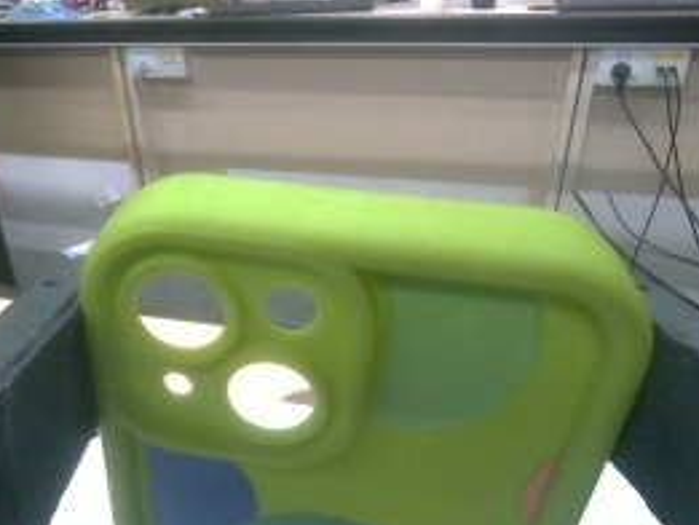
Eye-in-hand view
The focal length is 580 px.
distance camera to the phone case at <370, 387> (mm) ... 82
distance camera to the spot at pixel <1, 419> (mm) ... 61
distance camera to the spot at pixel <582, 309> (mm) ... 77
distance camera to the spot at pixel <427, 70> (mm) ... 1487
